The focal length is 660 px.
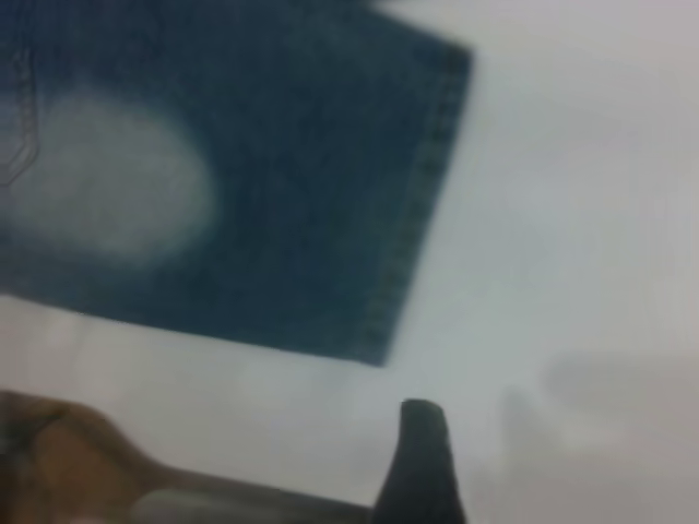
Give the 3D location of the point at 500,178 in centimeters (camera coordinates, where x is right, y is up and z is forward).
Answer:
(8.6, 4.9, 36.6)

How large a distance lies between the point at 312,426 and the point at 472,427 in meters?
0.085

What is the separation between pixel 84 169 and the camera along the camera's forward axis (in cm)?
40.5

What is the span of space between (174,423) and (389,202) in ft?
0.565

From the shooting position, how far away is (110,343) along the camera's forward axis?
15.19 inches

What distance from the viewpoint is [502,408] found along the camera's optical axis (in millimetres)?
118

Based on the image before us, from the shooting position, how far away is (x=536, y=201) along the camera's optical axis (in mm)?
361

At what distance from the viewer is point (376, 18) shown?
0.391m

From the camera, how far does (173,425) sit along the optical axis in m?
0.372

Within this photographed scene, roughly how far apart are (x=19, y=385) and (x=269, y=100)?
22.1 cm

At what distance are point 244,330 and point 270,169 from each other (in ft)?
0.309

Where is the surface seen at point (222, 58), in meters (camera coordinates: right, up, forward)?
(-0.073, 0.126, 0.401)

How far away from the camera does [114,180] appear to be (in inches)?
15.79

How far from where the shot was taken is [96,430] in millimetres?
379

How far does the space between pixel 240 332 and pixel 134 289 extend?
6.9 cm

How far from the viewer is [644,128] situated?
14.04 inches

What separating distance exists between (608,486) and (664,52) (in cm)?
23.0

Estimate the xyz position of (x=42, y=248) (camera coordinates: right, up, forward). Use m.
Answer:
(-0.180, 0.012, 0.399)
